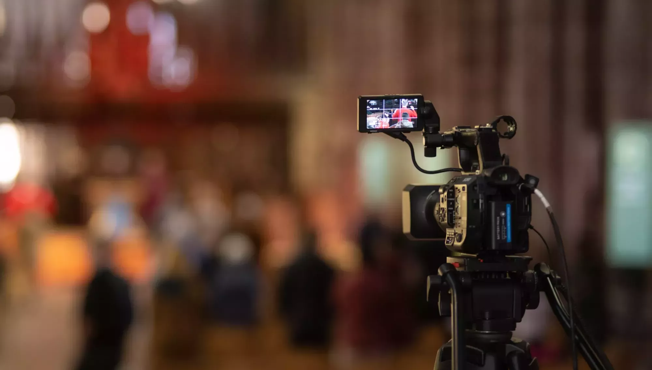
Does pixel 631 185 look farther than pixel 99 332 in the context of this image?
Yes

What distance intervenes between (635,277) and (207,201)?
8.21 meters

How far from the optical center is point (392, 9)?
10.2 meters

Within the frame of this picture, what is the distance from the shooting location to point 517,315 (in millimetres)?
1699

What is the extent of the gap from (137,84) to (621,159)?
9.55 meters

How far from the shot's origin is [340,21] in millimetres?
11781

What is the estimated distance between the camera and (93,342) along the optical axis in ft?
15.2

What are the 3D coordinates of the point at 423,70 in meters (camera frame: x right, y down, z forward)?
(1.35, -1.59, 9.02)

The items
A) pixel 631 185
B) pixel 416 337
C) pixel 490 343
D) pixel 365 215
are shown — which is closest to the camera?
pixel 490 343

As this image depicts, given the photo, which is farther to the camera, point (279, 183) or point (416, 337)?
point (279, 183)

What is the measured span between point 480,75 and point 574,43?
157 cm

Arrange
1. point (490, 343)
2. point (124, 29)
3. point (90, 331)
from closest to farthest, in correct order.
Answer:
point (490, 343) → point (90, 331) → point (124, 29)

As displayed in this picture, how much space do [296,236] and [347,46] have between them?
498 cm

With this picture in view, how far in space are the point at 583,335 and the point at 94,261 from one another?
4039 mm

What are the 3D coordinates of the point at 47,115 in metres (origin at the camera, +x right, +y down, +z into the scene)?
(-5.78, -1.44, 13.54)

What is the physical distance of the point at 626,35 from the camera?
5449mm

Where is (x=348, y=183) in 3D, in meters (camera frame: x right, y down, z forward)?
(0.41, -0.03, 11.62)

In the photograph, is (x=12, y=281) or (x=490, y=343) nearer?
(x=490, y=343)

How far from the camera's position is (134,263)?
1116 centimetres

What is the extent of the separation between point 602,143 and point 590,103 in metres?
0.38

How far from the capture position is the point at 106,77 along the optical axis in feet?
40.9

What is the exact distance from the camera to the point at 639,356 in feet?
16.9

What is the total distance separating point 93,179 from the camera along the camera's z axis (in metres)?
13.0
